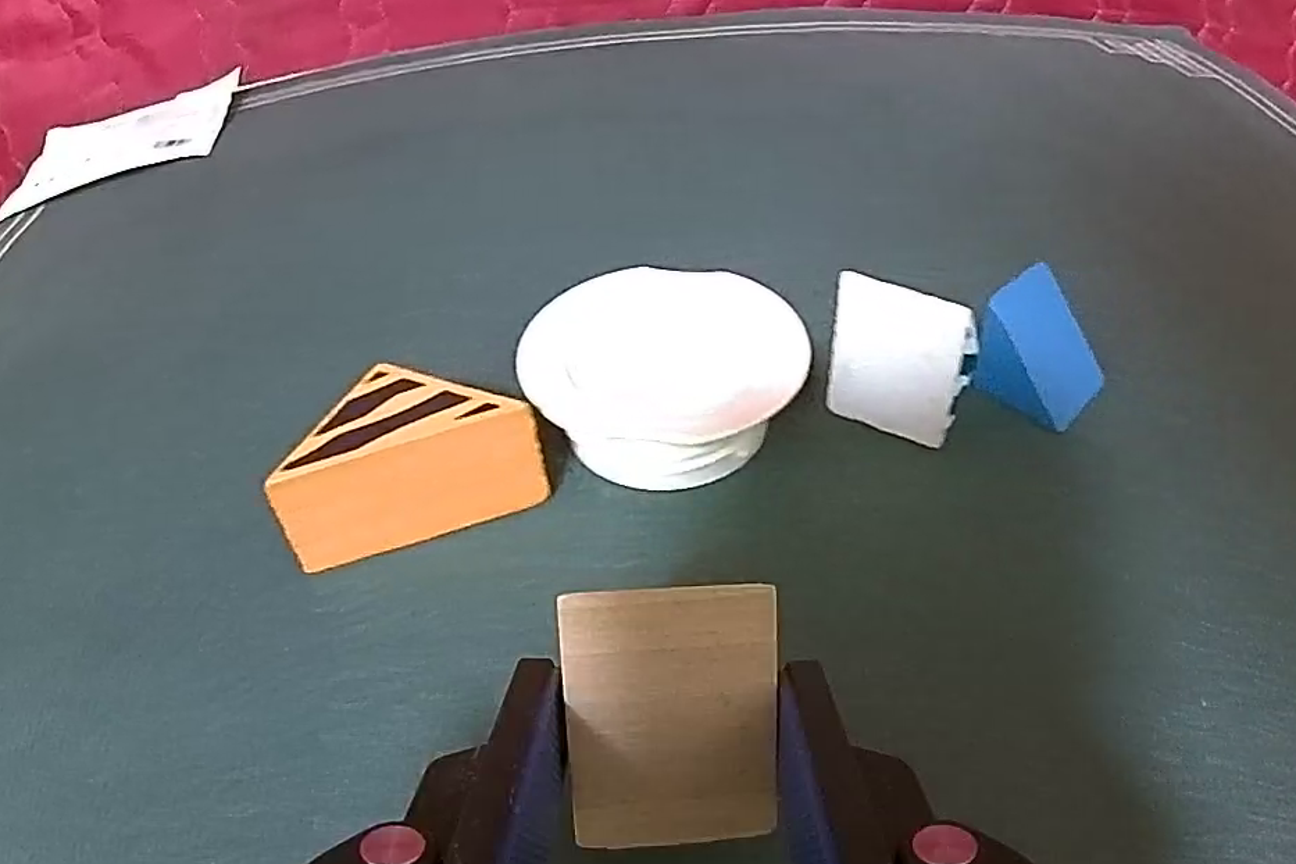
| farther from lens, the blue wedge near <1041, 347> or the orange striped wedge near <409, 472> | blue wedge |
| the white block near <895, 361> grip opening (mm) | 32 |
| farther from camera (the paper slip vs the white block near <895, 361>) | paper slip |
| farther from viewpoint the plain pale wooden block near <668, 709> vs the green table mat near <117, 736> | green table mat |
